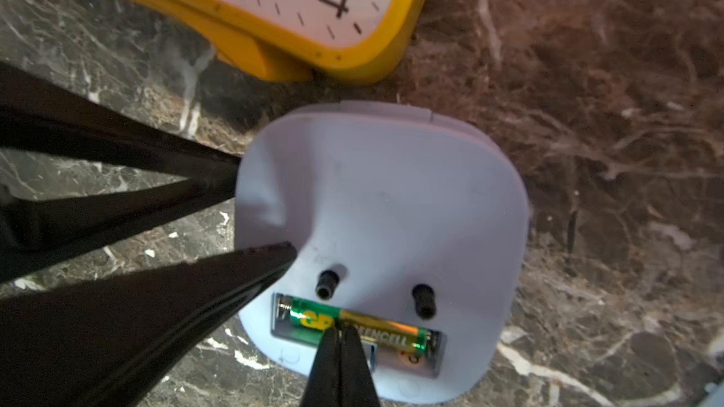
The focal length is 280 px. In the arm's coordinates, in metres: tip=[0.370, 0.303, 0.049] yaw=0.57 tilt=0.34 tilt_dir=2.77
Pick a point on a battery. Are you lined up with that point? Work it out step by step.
Battery: at (389, 332)
Where the gripper would land: (354, 279)
Gap right in the image ≈ 0.017 m
Gap up in the image ≈ 0.004 m
Image right, in the arm's axes = (cos(yaw), sin(yaw)) = (cos(0.57), sin(0.57)) = (0.842, 0.540)
Image up, in the arm's axes = (-sin(yaw), cos(yaw)) = (-0.540, 0.842)
Move = gap right · image right + gap up · image up = 0.017 · (0.842, 0.540) + 0.004 · (-0.540, 0.842) = (0.012, 0.013) m
Goal = tip + move = (0.370, 0.303) + (0.012, 0.013) = (0.382, 0.316) m
Length of the move = √(0.012² + 0.013²) = 0.018 m
Lined up (within 0.02 m)? 0.018 < 0.02, so yes
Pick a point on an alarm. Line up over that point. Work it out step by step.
Alarm: at (393, 205)
Where the gripper would land: (354, 279)
Gap right in the image ≈ 0.017 m
Gap up in the image ≈ 0.046 m
Image right, in the arm's axes = (cos(yaw), sin(yaw)) = (cos(0.57), sin(0.57)) = (0.842, 0.540)
Image up, in the arm's axes = (-sin(yaw), cos(yaw)) = (-0.540, 0.842)
Move = gap right · image right + gap up · image up = 0.017 · (0.842, 0.540) + 0.046 · (-0.540, 0.842) = (-0.011, 0.048) m
Goal = tip + move = (0.370, 0.303) + (-0.011, 0.048) = (0.359, 0.351) m
Length of the move = √((-0.011)² + 0.048²) = 0.049 m
Lined up already (within 0.02 m)? 0.049 ≥ 0.02, so no
